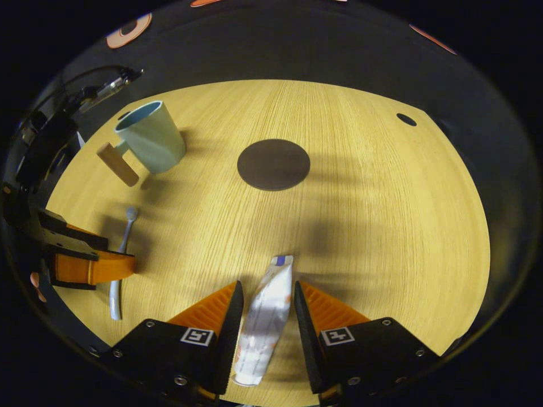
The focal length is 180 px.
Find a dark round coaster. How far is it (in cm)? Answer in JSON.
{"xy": [273, 161], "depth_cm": 21.1}
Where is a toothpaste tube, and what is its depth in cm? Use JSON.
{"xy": [268, 311], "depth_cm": 11.6}
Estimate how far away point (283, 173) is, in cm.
20.2
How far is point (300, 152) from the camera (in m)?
0.217
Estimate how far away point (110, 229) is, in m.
0.179
